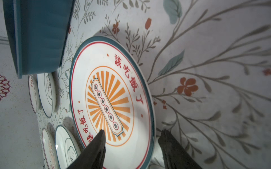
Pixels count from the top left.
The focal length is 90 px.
The horizontal offset in the image from the tool tip to the sunburst plate at pixel (x=111, y=95) is 3.1 cm left.
Measured along the approach axis, the fingertips are short of the sunburst plate at pixel (x=111, y=95) by 5.0 cm.
Looking through the wrist camera, the vertical separation between the gripper's forward line and the sunburst plate at pixel (x=111, y=95) is 1.2 cm up.
